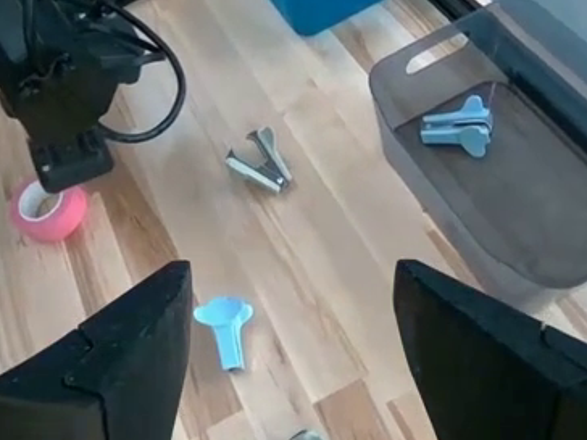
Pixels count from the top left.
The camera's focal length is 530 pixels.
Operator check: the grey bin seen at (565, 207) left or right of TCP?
right
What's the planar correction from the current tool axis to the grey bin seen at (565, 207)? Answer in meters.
0.219 meters to the right and 0.089 meters down
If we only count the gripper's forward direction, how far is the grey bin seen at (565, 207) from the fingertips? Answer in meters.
about 0.261 meters
